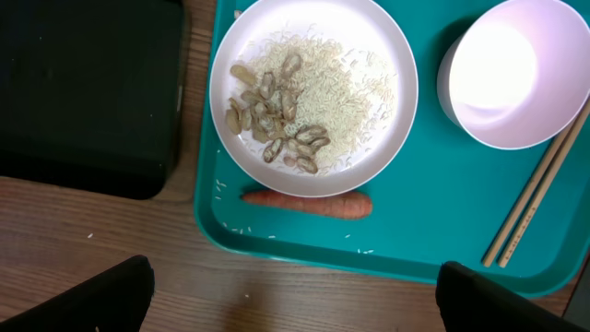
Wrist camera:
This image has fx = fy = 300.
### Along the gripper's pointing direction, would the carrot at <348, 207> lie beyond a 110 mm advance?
yep

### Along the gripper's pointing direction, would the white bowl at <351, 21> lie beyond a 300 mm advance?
nope

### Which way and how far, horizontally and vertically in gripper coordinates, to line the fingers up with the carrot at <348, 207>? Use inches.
2.0 right; 3.5 down

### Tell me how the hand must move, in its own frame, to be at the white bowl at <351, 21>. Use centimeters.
5.0 right; 7.1 up; 22.6 forward

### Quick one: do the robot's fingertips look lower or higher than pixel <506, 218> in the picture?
lower

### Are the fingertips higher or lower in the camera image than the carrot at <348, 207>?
lower

